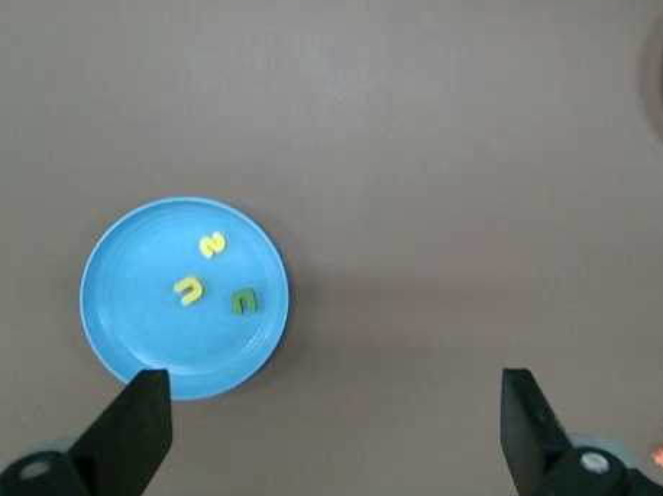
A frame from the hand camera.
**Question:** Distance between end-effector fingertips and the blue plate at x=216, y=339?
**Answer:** Looks like 44.2 cm.

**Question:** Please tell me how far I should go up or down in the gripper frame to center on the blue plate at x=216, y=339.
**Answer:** It's 14.5 cm down.

